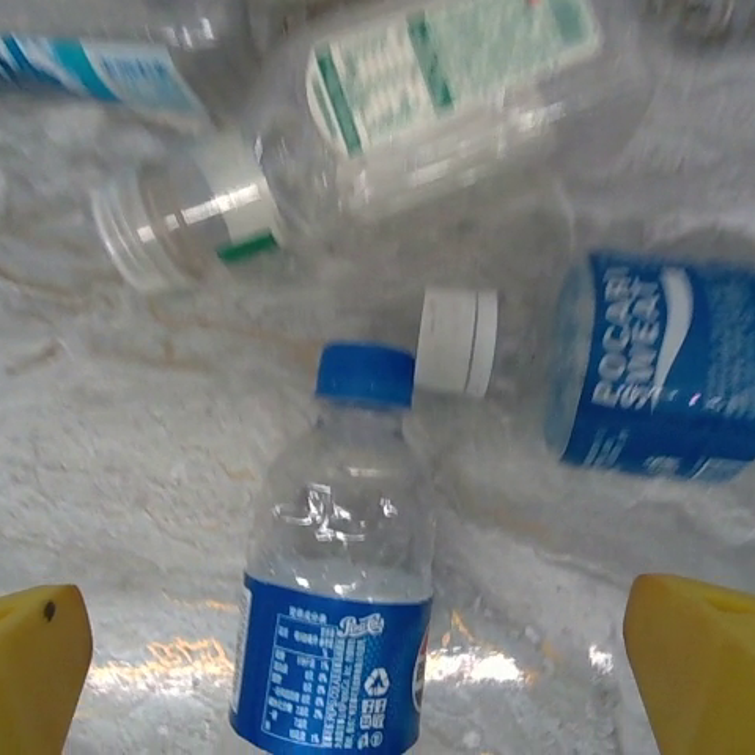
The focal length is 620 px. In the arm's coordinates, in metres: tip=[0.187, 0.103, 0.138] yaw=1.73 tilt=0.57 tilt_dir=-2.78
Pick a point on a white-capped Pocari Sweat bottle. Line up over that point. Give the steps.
White-capped Pocari Sweat bottle: pixel (664, 370)
Going straight down, the gripper lands at: (393, 537)
Error right in the image ~ 0.067 m
Error up in the image ~ 0.042 m
Image right, in the arm's axes = (cos(yaw), sin(yaw)) = (cos(1.73), sin(1.73)) = (-0.159, 0.987)
Image up, in the arm's axes = (-sin(yaw), cos(yaw)) = (-0.987, -0.159)
Move = error right * image right + error up * image up = 0.067 * (-0.159, 0.987) + 0.042 * (-0.987, -0.159) = (-0.052, 0.059) m
New position = tip + move = (0.187, 0.103) + (-0.052, 0.059) = (0.135, 0.162) m
Distance to move = sqrt((-0.052)**2 + 0.059**2) = 0.079 m
Already lined up (within 0.02 m)? 0.079 >= 0.02, so no
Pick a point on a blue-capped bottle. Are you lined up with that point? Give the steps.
Blue-capped bottle: pixel (335, 598)
Going straight down, the gripper lands at: (393, 537)
Error right in the image ~ -0.015 m
Error up in the image ~ -0.014 m
Image right, in the arm's axes = (cos(yaw), sin(yaw)) = (cos(1.73), sin(1.73)) = (-0.159, 0.987)
Image up, in the arm's axes = (-sin(yaw), cos(yaw)) = (-0.987, -0.159)
Move = error right * image right + error up * image up = -0.015 * (-0.159, 0.987) + (-0.014) * (-0.987, -0.159) = (0.016, -0.013) m
New position = tip + move = (0.187, 0.103) + (0.016, -0.013) = (0.203, 0.090) m
Distance to move = sqrt(0.016**2 + (-0.013)**2) = 0.021 m
Lined up (within 0.02 m)? 0.021 >= 0.02, so no
